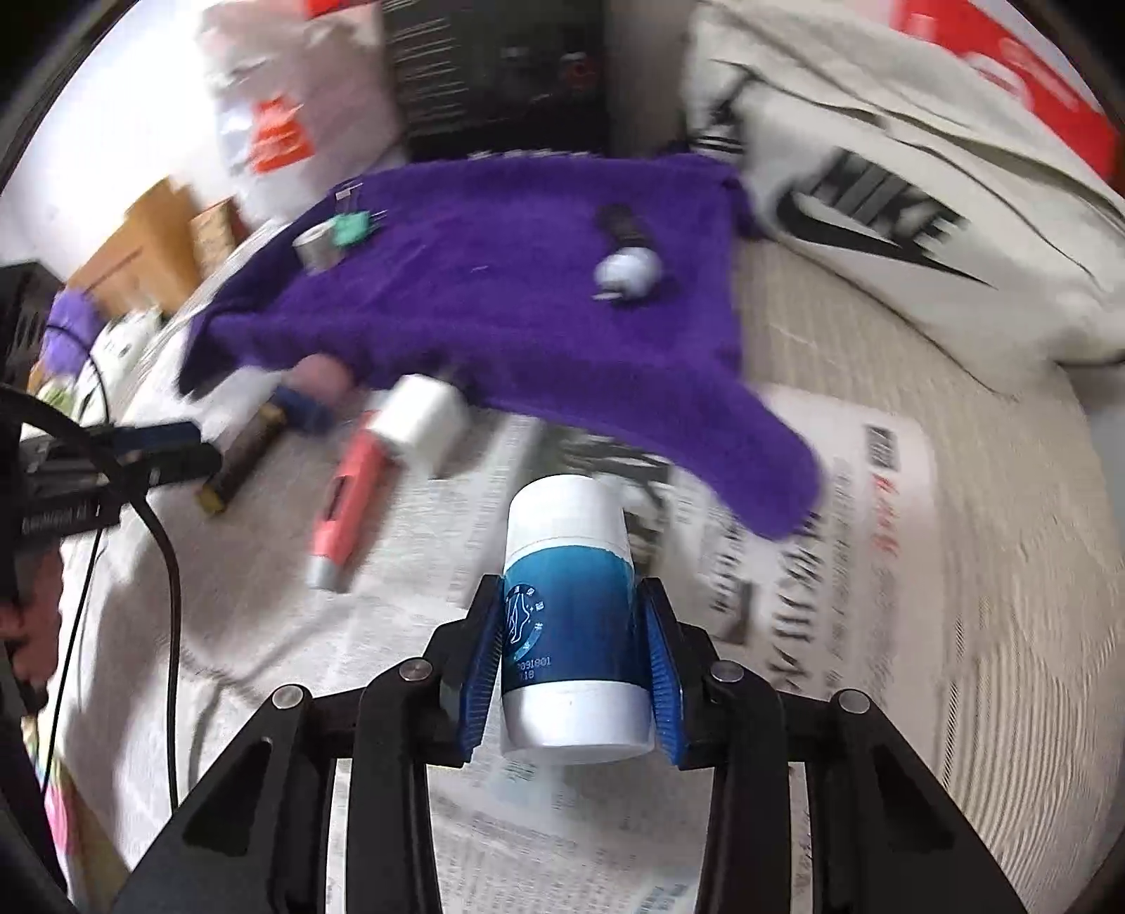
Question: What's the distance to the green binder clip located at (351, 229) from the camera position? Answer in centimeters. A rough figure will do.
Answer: approx. 26 cm

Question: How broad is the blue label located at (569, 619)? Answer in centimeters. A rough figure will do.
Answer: approx. 3 cm

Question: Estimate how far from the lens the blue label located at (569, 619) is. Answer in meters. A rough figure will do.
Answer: approx. 0.09 m

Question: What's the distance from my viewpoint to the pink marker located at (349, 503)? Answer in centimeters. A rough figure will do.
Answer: approx. 14 cm

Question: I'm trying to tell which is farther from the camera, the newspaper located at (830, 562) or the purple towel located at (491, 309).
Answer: the purple towel

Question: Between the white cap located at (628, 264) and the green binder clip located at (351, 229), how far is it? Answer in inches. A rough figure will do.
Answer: approx. 9 in

